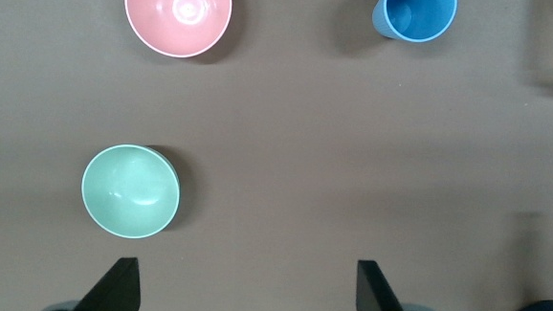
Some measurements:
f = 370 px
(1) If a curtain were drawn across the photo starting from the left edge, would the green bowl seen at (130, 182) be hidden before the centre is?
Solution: Yes
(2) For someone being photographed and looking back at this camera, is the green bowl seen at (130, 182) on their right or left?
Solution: Right
